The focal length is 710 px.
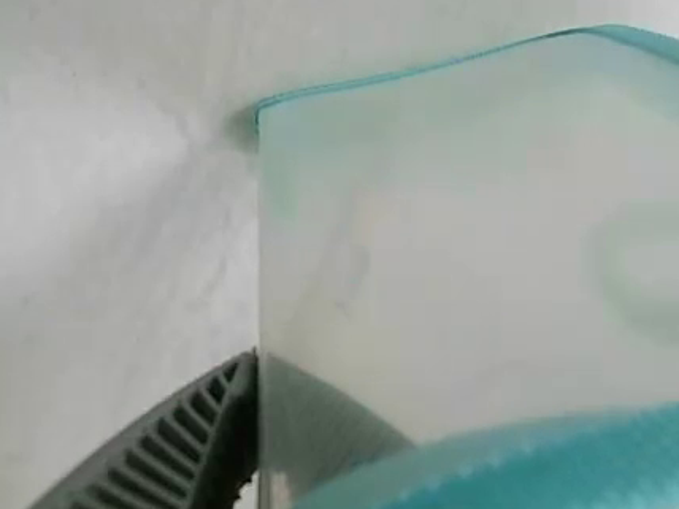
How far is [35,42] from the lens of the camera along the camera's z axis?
0.845 feet

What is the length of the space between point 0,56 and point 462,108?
0.560 feet

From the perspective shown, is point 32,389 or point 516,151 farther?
point 32,389

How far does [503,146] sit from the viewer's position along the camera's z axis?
202 mm

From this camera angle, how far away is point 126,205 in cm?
26.4

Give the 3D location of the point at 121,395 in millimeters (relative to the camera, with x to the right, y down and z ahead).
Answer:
(-82, 53, 268)

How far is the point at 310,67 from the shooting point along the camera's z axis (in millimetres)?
268

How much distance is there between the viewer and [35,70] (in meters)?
0.258

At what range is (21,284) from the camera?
26.2 centimetres

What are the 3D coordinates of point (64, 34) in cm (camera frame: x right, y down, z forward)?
(-10.2, -8.2, 25.8)

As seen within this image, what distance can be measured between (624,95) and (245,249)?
0.454 feet

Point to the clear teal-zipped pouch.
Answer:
[471, 254]

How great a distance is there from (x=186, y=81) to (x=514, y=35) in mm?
125

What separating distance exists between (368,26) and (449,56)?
1.29 inches

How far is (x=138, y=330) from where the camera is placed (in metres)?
0.267

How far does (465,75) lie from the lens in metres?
0.263

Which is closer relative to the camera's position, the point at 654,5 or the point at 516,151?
the point at 516,151
